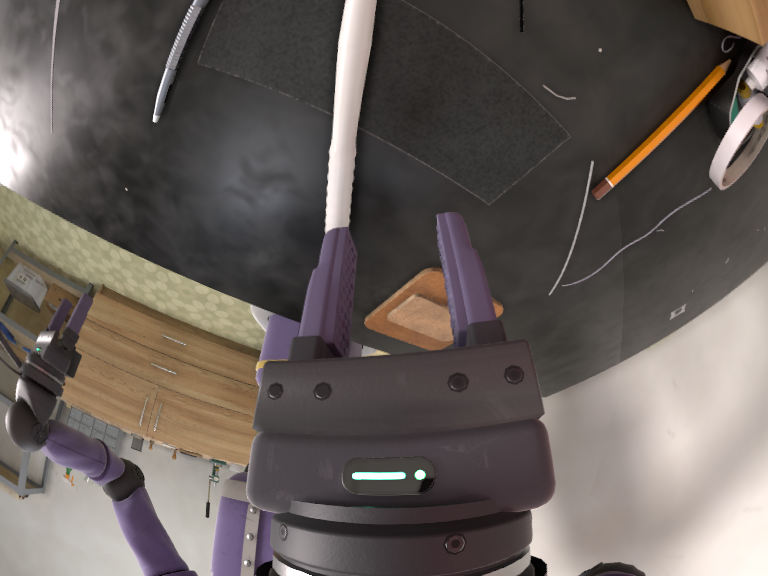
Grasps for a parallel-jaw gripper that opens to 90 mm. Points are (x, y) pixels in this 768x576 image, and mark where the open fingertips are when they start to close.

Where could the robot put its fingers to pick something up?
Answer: [[662, 105], [675, 134]]

